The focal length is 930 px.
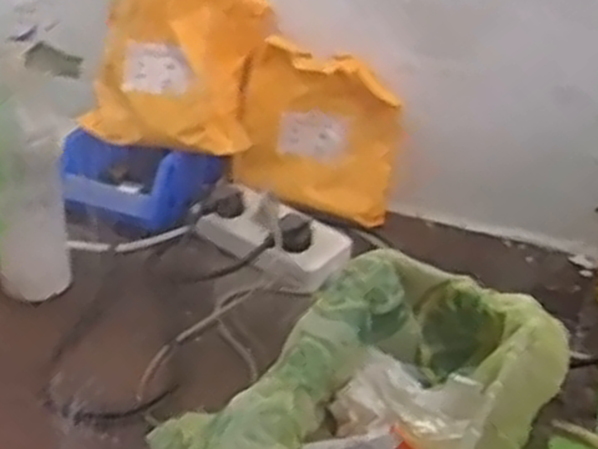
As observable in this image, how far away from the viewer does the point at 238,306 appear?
848 millimetres

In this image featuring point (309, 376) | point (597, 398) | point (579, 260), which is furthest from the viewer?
point (579, 260)

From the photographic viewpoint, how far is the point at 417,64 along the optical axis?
0.916 metres

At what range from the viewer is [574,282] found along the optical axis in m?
0.919

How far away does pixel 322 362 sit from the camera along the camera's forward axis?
0.637 metres

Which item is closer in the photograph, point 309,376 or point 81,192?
point 309,376

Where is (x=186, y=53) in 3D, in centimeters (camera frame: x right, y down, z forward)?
(-11.0, -16.7, 91.5)

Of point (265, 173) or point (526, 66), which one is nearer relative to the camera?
point (526, 66)

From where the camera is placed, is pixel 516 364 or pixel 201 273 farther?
pixel 201 273

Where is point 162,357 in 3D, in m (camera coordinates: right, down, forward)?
(-0.115, 0.112, 0.785)

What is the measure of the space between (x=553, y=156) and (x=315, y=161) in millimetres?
239

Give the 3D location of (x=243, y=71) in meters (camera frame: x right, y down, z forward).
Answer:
(-0.058, -0.160, 0.980)

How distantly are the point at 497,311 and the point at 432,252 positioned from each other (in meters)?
0.263

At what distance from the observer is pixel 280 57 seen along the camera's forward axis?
0.947m

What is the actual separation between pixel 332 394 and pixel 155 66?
0.399m

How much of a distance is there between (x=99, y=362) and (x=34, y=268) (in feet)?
0.432

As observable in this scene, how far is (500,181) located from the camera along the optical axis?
95.3 centimetres

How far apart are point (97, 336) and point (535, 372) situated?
0.363 meters

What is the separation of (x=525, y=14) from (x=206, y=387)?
1.441ft

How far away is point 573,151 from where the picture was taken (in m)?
0.911

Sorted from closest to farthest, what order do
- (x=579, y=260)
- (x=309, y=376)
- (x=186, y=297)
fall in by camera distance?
(x=309, y=376) → (x=186, y=297) → (x=579, y=260)

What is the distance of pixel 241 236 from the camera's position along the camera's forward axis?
915 millimetres

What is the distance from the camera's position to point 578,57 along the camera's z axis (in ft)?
2.796
